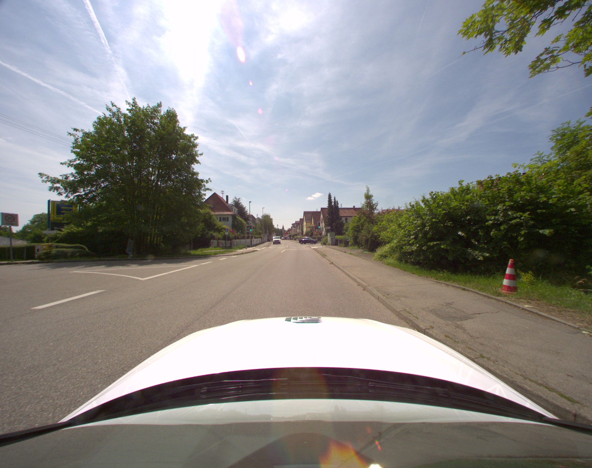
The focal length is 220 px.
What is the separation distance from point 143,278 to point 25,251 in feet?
63.6

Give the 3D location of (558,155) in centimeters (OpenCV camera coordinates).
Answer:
(1167, -347, 1003)

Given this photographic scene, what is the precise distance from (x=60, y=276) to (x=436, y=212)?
15.3 m

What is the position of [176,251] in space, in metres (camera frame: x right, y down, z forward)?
(-12.72, 1.93, 22.87)

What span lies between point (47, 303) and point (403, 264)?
10706 mm

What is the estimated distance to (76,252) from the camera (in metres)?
18.6

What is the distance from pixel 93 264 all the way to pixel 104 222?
19.1ft

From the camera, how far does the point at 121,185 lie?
21462 mm

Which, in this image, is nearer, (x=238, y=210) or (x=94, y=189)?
(x=94, y=189)

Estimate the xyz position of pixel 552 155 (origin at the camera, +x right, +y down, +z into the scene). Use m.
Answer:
(11.27, -3.39, 9.89)

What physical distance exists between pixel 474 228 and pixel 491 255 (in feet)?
4.30

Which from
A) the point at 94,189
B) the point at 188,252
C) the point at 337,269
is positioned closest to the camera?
the point at 337,269

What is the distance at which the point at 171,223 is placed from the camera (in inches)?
772

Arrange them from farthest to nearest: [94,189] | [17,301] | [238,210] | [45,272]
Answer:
[238,210], [94,189], [45,272], [17,301]

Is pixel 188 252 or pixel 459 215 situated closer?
pixel 459 215

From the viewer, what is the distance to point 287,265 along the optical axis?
38.0 ft

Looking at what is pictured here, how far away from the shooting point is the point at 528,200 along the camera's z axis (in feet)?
21.9

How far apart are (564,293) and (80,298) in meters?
11.7

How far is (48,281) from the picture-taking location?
8.28 meters

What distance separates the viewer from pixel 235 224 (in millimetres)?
51269

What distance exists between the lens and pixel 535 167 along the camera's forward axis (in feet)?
32.7

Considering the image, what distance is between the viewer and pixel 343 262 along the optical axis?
11579mm

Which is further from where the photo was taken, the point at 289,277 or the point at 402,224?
the point at 402,224
